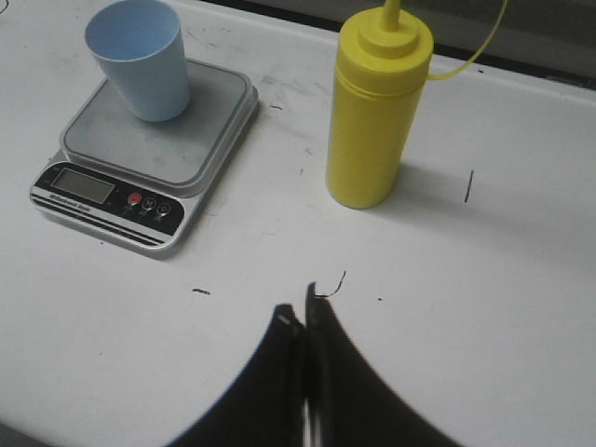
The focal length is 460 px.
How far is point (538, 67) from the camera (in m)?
0.507
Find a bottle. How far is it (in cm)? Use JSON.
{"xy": [386, 44], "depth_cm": 27.9}
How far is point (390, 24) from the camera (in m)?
0.281
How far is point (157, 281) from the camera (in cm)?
38.5
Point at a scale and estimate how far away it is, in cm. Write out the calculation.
Location: (128, 181)
Opposite edges: (81, 109), (214, 183)
Size in the image = √((214 − 81)² + (183 − 109)²) = 152 px
Actual size ≈ 14.8 cm
Depth = focal length × actual size ÷ size in the image = 460 × 14.8 ÷ 152 = 44.8 cm
